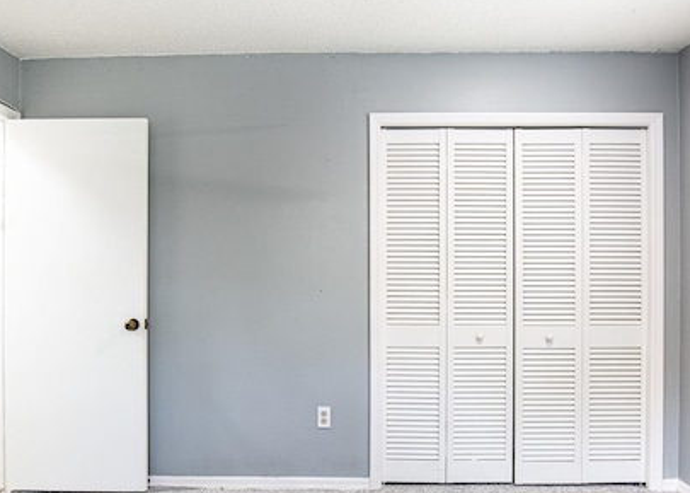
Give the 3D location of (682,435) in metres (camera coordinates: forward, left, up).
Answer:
(2.60, -1.78, -1.00)

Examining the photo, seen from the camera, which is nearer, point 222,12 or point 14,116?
point 222,12

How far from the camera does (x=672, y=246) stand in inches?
105

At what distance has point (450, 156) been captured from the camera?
2.74 metres

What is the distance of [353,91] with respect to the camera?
2766mm

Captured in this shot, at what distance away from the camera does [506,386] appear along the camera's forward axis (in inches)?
105

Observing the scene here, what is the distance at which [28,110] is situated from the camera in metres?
2.84

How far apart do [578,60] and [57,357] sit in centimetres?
317

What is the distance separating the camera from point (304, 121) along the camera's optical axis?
277cm

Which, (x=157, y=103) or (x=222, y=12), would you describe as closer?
(x=222, y=12)

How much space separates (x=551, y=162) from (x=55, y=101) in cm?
273

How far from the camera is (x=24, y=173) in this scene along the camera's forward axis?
2.69 m

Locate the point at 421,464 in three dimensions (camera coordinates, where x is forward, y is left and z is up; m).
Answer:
(2.66, -0.41, -1.18)

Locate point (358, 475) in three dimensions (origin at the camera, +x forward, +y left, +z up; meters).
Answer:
(2.66, -0.07, -1.23)

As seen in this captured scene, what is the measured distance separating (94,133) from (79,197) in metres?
0.34

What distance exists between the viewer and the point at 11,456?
262 cm

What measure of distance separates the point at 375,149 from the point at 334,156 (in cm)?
22

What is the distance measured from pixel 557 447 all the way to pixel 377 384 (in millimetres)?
1027

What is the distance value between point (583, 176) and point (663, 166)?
421 millimetres

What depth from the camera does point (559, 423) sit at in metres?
2.66
